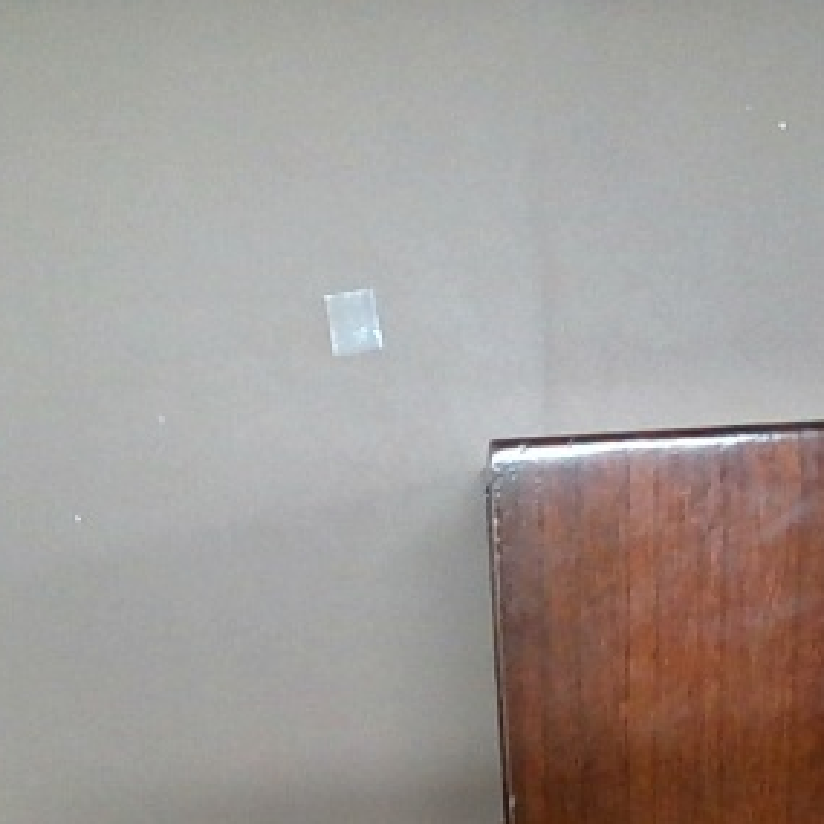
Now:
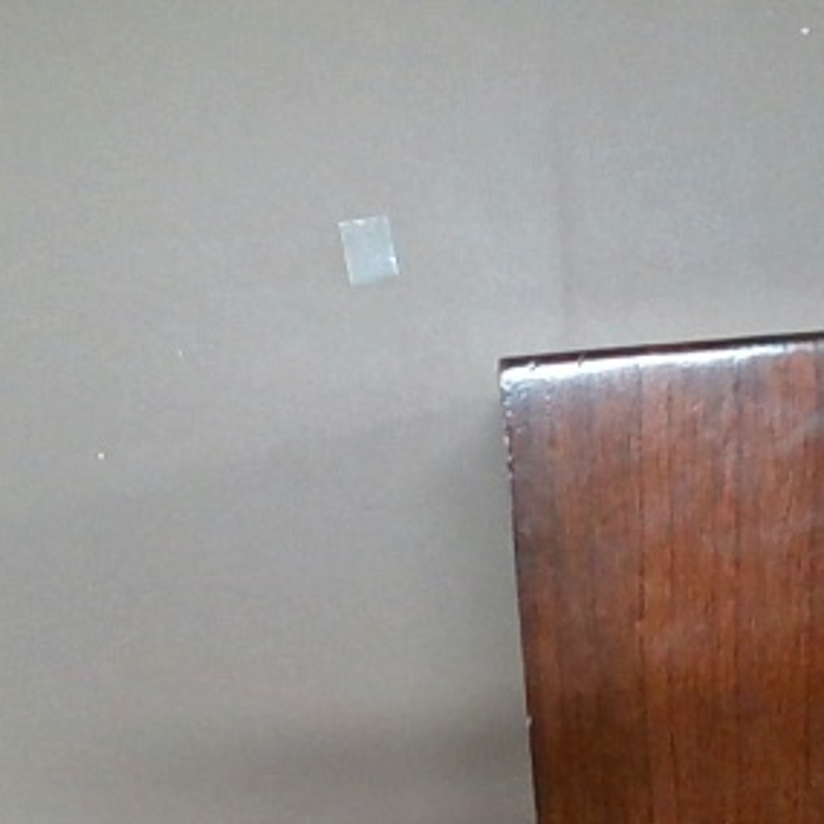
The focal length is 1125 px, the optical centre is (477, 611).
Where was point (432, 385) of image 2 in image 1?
[413, 458]
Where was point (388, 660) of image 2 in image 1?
[363, 731]
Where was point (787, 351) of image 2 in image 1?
[773, 439]
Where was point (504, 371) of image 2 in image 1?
[494, 453]
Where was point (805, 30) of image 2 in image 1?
[782, 125]
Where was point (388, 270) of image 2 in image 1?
[373, 343]
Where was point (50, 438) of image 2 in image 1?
[27, 500]
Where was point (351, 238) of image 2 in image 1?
[336, 311]
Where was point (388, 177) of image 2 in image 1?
[375, 253]
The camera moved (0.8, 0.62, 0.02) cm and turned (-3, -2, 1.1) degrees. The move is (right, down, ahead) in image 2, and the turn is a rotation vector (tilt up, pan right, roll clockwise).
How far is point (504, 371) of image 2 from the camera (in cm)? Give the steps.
Match in image 1: (494, 453)
Lens distortion: small
Corrected for the turn = (494, 453) rotated by (3, 2, -1.1) degrees = (530, 392)
Parallax in x = 530 - 504 = 26 px
Pixels from centre = 530 - 477 = 53 px
Depth = (focal length · move right - pixels from centre · move ahead) / parallax = (1125 · 0.8 - 53 · 0.02) / 26 = (900 - 1.06) / 26 = 898.94 / 26 = 34.6 cm
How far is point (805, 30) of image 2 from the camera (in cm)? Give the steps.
Match in image 1: (782, 125)
Lens distortion: small
Corrected for the turn = (782, 125) rotated by (3, 2, -1.1) degrees = (822, 42)
Parallax in x = 822 - 805 = 17 px
Pixels from centre = 822 - 477 = 345 px
Depth = (focal length · move right - pixels from centre · move ahead) / parallax = (1125 · 0.8 - 345 · 0.02) / 17 = (900 - 6.9) / 17 = 893.1 / 17 = 52.5 cm
